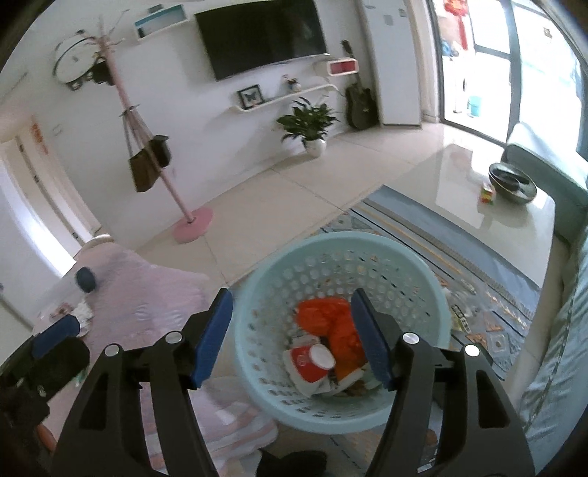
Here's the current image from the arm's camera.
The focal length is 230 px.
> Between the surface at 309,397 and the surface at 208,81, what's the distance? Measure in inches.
71.4 inches
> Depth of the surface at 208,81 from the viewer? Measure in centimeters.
126.2 centimeters
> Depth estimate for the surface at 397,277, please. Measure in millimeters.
293 millimeters
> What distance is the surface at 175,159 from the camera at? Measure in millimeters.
1450 millimeters
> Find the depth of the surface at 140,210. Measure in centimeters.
145.4 centimeters
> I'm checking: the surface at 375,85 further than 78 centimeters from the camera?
yes
